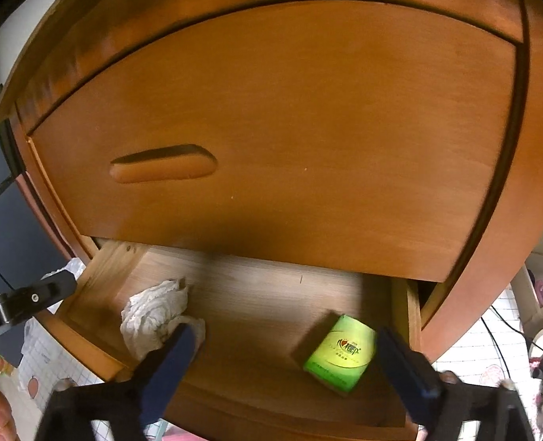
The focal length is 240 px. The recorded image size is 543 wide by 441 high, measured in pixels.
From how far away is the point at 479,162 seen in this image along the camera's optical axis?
0.248 ft

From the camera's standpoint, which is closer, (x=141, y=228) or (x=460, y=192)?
(x=460, y=192)

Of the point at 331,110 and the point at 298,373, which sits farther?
the point at 298,373

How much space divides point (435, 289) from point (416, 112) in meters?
0.125

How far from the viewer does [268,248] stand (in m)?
0.153

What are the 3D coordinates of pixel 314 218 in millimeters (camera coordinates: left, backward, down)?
(-23, -127, -1)

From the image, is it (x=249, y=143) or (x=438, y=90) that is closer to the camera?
(x=438, y=90)

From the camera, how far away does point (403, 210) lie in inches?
4.17

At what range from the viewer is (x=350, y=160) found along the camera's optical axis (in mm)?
101

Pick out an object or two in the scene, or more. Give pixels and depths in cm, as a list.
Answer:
- green tissue pack (338, 354): 17.3 cm
- crumpled white cloth (152, 314): 20.8 cm

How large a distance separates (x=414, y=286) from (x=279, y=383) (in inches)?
5.69

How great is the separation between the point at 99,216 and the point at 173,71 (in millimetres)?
171

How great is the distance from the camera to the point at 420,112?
0.076 metres

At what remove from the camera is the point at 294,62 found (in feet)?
0.265

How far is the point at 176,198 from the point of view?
0.149m

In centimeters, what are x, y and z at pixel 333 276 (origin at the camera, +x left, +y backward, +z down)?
(-7.0, -26.6, 6.2)

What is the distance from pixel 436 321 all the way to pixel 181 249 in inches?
12.12

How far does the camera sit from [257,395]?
170 mm
